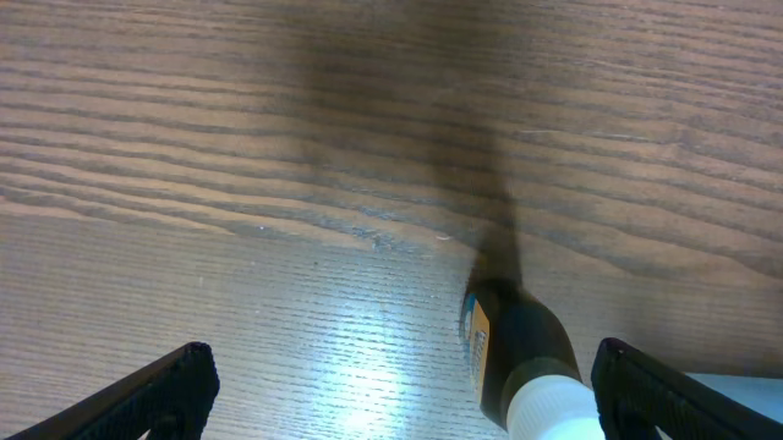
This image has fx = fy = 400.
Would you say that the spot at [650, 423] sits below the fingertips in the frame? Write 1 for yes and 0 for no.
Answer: 1
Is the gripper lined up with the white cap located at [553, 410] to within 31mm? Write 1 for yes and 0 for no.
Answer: 0
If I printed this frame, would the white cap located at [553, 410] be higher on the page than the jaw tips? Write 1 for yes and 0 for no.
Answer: 0
